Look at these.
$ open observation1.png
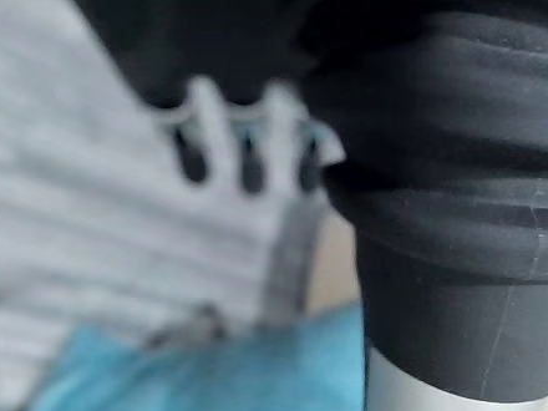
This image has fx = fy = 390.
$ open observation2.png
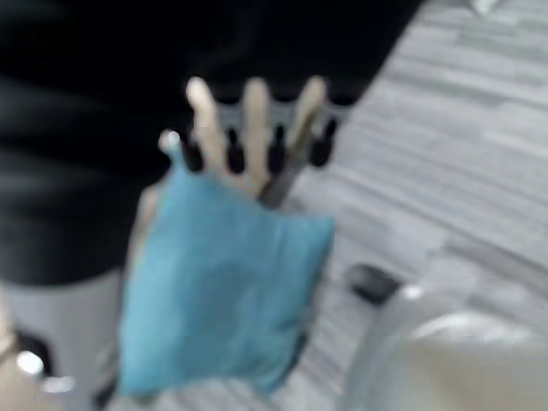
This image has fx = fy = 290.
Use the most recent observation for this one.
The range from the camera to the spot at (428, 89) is 70.5cm.
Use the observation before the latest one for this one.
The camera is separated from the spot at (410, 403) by 8.0cm.
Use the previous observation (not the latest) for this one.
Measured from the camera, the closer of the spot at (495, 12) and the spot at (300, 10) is the spot at (495, 12).
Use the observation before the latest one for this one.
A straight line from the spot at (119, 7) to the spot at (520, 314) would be 10.9cm long.
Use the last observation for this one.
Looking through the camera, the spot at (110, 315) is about 12.4cm away.
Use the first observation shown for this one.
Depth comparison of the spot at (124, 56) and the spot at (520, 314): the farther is the spot at (124, 56).
